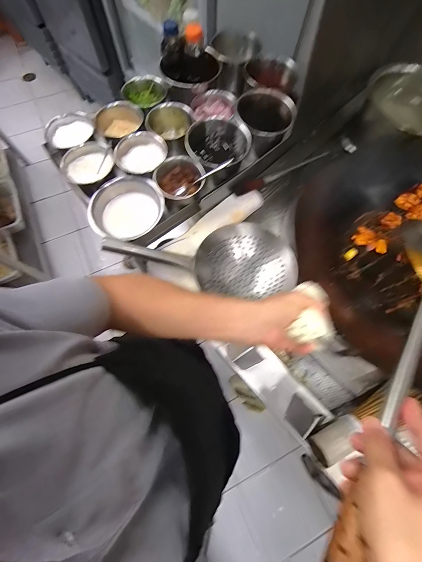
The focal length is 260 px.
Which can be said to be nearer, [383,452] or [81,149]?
[383,452]

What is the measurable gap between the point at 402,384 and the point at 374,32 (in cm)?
79.7

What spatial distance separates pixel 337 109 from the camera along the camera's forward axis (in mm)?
773

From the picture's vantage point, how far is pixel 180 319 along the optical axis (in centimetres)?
37.9

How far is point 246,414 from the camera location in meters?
1.28

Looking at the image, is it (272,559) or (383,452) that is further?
(272,559)

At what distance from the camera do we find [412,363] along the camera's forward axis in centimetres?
33.0

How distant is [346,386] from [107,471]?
557 millimetres

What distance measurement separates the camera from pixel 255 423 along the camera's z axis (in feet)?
4.14

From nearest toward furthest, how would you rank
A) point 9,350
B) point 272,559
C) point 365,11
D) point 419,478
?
point 9,350
point 419,478
point 365,11
point 272,559

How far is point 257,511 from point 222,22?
177.0 centimetres

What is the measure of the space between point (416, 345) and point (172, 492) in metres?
0.33

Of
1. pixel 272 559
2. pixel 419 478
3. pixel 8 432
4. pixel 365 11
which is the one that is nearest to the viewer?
pixel 8 432

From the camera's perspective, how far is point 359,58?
64.9 cm

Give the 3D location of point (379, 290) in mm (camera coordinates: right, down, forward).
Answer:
(343, 14, 538)

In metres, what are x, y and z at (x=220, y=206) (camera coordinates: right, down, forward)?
(0.024, -0.198, 0.659)

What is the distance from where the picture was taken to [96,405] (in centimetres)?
22.9

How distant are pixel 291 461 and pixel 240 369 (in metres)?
0.90

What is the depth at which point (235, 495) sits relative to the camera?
3.883ft

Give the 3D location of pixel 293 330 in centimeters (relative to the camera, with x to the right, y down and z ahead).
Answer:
(11.4, 6.5, 36.8)

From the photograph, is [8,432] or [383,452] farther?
[383,452]

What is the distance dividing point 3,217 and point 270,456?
1.67m

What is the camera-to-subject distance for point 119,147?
0.62 metres
